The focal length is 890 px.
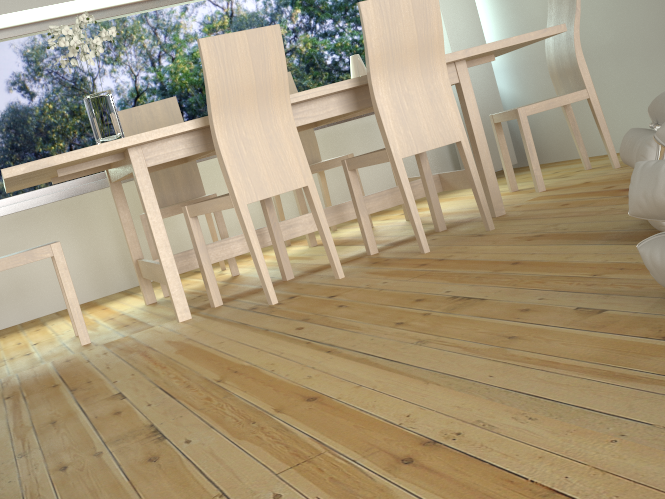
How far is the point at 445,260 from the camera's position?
10.6 ft

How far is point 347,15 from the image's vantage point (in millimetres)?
6515

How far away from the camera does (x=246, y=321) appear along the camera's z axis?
313 centimetres

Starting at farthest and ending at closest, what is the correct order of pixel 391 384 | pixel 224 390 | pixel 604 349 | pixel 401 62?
pixel 401 62 → pixel 224 390 → pixel 391 384 → pixel 604 349

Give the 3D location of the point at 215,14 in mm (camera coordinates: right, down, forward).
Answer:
(-816, -1638, 6127)

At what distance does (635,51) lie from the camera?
500cm

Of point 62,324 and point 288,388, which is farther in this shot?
point 62,324

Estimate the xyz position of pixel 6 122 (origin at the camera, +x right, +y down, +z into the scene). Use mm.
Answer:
(-2080, -810, 5599)

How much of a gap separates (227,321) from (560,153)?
3353 millimetres

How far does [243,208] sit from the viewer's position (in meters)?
3.31

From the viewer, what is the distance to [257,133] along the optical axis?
133 inches

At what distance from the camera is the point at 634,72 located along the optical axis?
5.05 m

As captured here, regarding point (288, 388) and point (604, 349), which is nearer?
point (604, 349)

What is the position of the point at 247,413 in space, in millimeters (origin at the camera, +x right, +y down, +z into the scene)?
(-187, 360, 1955)

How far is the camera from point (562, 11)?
465 cm

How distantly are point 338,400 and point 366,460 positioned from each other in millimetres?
389

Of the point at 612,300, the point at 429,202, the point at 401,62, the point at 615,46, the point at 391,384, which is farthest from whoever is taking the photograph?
the point at 615,46

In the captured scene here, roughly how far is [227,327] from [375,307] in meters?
0.64

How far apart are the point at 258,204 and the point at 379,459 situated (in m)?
4.42

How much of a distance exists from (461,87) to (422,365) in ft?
7.39

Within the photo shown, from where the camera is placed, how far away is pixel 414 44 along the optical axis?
11.6ft

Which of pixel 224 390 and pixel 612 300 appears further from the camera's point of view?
pixel 224 390

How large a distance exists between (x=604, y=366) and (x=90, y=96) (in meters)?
2.81
